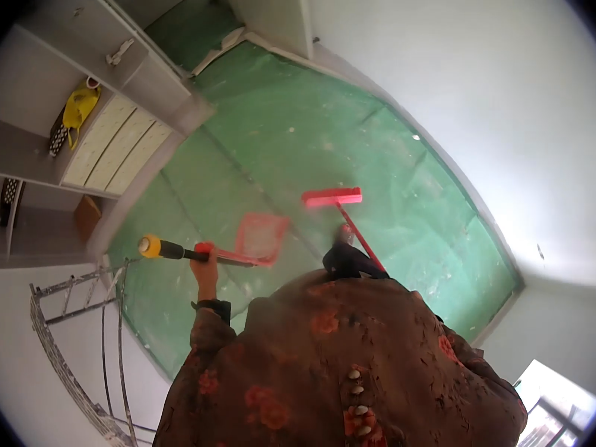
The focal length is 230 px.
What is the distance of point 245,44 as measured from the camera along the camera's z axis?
148.9 cm

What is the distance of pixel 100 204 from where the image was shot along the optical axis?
148.4 centimetres

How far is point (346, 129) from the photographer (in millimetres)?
1374

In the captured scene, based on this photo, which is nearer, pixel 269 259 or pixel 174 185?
pixel 269 259

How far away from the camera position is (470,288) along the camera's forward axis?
1.18 meters

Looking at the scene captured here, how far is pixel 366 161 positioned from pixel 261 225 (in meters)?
0.75

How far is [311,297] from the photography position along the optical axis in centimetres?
30.6

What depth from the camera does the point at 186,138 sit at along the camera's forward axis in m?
1.47

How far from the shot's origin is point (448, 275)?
123.5 centimetres

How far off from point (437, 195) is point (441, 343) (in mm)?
1344

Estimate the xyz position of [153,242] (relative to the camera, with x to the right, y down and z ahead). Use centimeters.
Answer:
(-22.0, 2.8, 29.8)

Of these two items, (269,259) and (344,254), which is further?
(269,259)

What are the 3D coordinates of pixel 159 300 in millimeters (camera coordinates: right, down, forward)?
(-1071, 587, 1465)

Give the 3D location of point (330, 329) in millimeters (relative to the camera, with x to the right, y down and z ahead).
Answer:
(35, 114, 227)

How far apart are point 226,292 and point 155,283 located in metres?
0.66

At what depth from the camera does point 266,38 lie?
135.5 cm

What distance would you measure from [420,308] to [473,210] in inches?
55.87

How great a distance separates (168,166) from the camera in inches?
58.98

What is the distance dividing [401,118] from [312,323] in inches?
59.04

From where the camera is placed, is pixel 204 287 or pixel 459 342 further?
pixel 204 287

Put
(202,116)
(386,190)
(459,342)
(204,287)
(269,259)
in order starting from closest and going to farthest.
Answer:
1. (459,342)
2. (204,287)
3. (269,259)
4. (386,190)
5. (202,116)

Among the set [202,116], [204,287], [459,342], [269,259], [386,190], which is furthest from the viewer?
[202,116]

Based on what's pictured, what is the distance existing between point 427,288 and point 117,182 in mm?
2746
